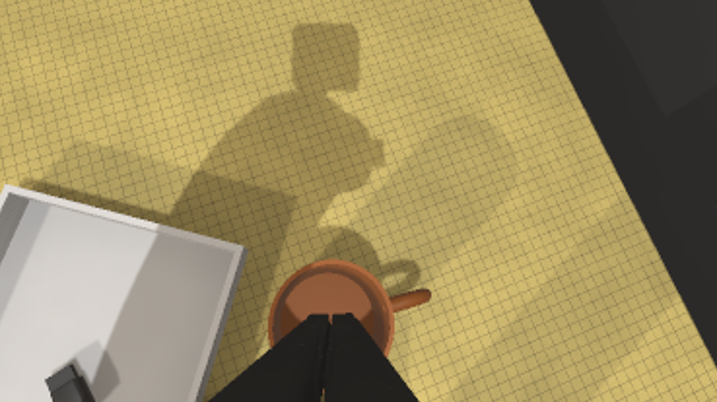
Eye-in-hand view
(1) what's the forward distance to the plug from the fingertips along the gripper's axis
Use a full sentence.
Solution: Counting only the direction the gripper points, the plug is ahead of the jaw tips by 0.257m.
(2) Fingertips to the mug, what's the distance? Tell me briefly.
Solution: The separation between the fingertips and the mug measures 0.328m.
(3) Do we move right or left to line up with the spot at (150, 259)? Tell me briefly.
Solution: The spot at (150, 259) lies to the gripper's left.
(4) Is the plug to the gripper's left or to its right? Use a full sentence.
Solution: From the hand's current position, the plug is to the left.
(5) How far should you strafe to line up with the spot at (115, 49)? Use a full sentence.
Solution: The horizontal offset in the image from the tool tip to the spot at (115, 49) is 0.221m left.
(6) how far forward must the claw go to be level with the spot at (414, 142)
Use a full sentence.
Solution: Measured along the approach axis, the fingertips are short of the spot at (414, 142) by 0.369m.
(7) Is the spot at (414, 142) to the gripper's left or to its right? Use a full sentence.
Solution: To center on the spot at (414, 142), the arm must translate right.
